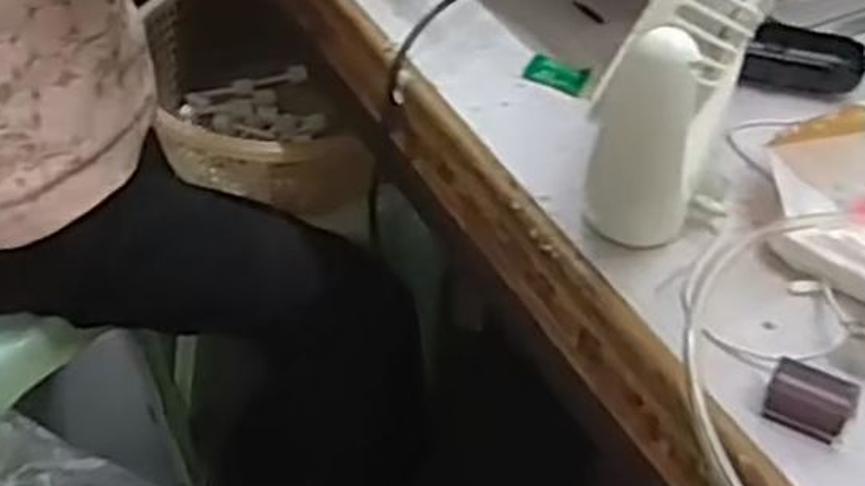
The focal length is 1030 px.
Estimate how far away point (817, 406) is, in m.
0.497
